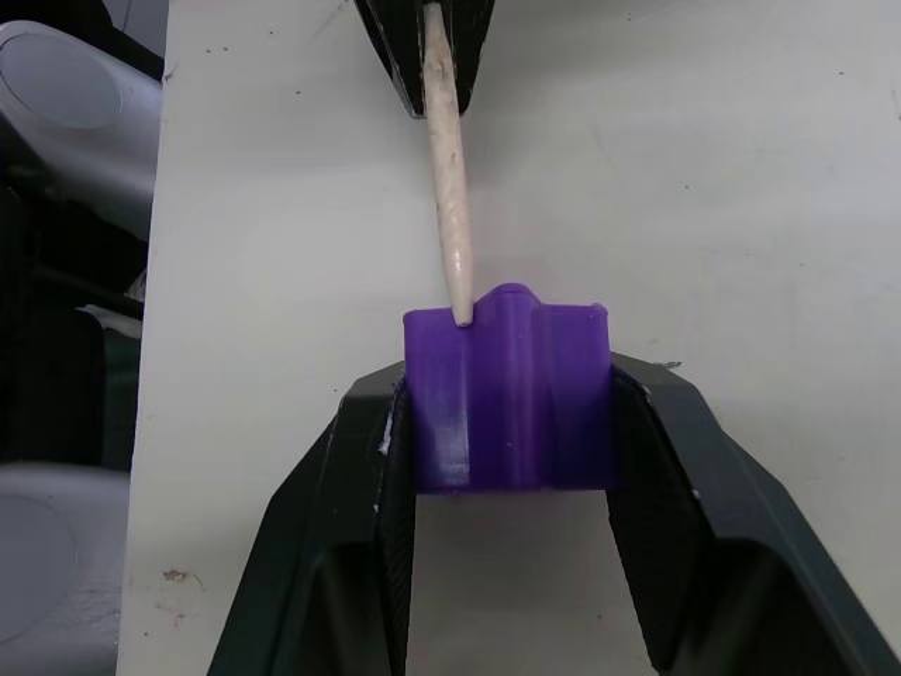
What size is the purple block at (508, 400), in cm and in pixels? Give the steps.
Actual size ~ 2.9 cm
Edge pixels: (505, 285), (512, 489)
Size in pixels = sqrt((512 - 505)**2 + (489 - 285)**2) = 204 px
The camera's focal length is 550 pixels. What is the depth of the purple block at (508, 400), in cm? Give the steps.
Depth = focal length * actual size / size in pixels = 550 * 2.9 / 204 = 7.8 cm
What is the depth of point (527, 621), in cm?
7.8
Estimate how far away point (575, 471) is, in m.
0.078
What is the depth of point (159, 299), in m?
0.112
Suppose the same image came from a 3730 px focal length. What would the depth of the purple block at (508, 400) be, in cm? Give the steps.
Depth = focal length * actual size / size in pixels = 3730 * 2.9 / 204 = 53.0 cm
